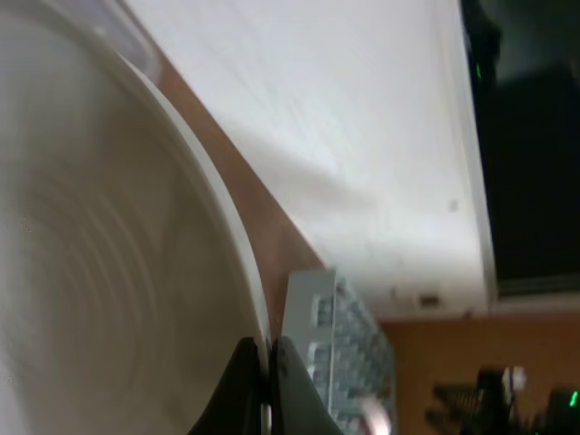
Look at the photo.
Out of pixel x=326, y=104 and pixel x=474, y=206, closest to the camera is pixel x=326, y=104.
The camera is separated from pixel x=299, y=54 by fifty-five centimetres.
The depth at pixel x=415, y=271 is one hundred two centimetres.
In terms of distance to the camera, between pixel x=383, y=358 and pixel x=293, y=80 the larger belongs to pixel x=383, y=358.
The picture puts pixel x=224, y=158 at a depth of sixty-seven centimetres.
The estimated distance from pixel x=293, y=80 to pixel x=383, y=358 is eighty centimetres.
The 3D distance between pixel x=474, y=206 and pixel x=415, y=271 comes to twenty-eight centimetres.
